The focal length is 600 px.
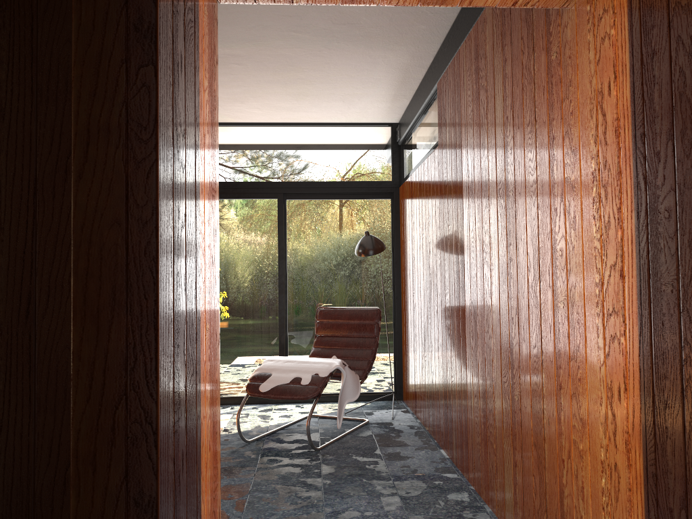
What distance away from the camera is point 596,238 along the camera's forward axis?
177 centimetres

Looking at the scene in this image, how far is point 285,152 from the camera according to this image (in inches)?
219

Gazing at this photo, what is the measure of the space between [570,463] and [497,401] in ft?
2.48

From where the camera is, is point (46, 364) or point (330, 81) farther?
point (330, 81)

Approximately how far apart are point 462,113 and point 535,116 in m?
1.08

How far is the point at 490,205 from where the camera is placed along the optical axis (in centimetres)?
278

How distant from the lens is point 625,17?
1589 millimetres

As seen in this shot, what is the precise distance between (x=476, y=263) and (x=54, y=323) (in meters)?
2.03

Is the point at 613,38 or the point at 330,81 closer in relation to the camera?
the point at 613,38

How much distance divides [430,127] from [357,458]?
91.7 inches

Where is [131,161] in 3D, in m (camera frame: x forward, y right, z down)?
(1.08, -0.39, -0.18)

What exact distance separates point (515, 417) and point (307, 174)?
3.55m

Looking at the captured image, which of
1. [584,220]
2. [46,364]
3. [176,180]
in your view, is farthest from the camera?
[584,220]

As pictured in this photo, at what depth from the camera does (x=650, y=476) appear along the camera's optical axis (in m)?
1.50

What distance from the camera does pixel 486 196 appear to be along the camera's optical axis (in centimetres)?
285

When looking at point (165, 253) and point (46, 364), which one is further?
point (46, 364)

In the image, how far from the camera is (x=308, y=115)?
209 inches

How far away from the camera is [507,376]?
2582 millimetres

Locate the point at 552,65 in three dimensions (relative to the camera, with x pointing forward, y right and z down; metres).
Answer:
(2.07, 0.71, -0.67)

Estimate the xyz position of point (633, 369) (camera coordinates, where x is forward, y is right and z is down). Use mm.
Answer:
(1571, 754, 290)

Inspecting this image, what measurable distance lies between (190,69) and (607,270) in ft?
4.07

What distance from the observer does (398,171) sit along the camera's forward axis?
18.3ft

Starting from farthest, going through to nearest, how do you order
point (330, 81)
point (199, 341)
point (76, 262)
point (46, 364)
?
point (330, 81)
point (46, 364)
point (199, 341)
point (76, 262)
